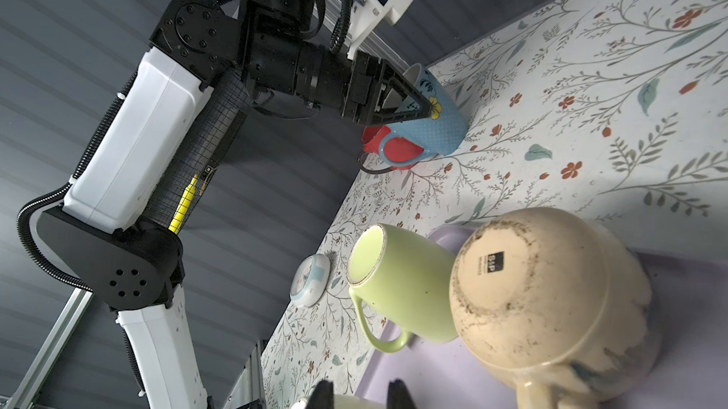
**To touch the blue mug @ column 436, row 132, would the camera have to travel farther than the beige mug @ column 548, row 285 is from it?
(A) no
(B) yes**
B

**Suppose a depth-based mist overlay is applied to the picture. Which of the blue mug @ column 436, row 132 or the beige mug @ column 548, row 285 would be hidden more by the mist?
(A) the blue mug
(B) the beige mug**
A

